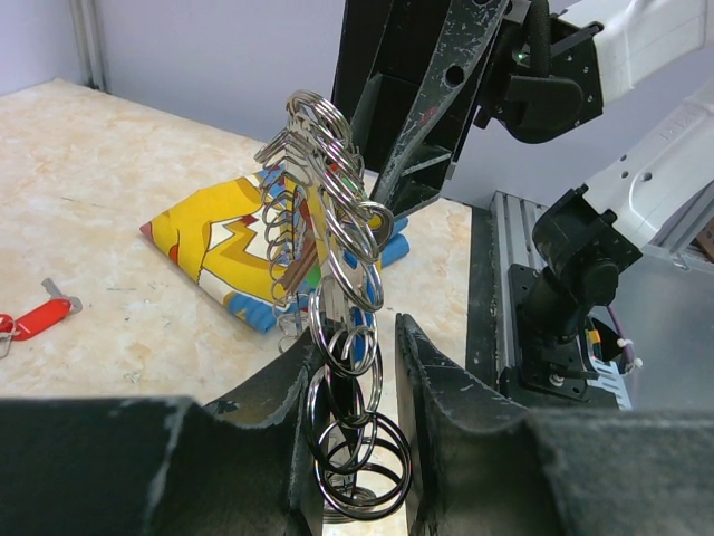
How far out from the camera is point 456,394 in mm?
83

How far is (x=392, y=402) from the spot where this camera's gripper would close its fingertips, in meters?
0.24

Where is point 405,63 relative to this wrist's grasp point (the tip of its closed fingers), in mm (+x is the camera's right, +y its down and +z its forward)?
(19, -113, 49)

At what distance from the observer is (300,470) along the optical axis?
0.254 ft

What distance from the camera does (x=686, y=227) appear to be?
682mm

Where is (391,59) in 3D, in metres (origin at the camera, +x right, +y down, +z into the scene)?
(0.013, -0.095, 0.197)

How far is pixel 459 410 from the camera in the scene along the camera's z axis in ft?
0.24

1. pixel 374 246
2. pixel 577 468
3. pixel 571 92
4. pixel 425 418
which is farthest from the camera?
pixel 571 92

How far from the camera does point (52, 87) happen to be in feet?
2.22

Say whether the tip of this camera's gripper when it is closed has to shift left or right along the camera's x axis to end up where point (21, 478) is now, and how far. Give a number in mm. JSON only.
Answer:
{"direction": "left", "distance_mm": 25}

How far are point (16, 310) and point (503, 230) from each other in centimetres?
58.2

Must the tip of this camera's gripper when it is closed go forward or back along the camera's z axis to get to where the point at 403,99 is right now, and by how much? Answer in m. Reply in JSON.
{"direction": "forward", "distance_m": 0.056}

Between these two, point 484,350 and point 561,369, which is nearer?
point 561,369

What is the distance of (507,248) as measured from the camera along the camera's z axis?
0.61m

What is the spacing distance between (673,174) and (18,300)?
1.831 feet

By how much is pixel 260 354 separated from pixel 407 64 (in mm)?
272

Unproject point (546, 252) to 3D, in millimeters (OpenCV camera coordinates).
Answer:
(177, -15, 419)

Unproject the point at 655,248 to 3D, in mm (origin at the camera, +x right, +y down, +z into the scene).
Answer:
(474, -33, 699)

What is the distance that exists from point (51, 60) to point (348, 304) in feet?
2.69

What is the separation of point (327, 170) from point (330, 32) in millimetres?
614

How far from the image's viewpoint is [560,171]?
700mm

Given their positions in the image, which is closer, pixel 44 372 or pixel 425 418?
pixel 425 418

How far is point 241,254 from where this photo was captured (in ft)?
1.45

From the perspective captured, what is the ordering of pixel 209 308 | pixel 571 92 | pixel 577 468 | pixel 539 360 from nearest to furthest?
pixel 577 468 < pixel 571 92 < pixel 209 308 < pixel 539 360

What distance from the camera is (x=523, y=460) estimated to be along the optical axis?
0.04 metres

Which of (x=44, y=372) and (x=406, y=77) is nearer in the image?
(x=406, y=77)
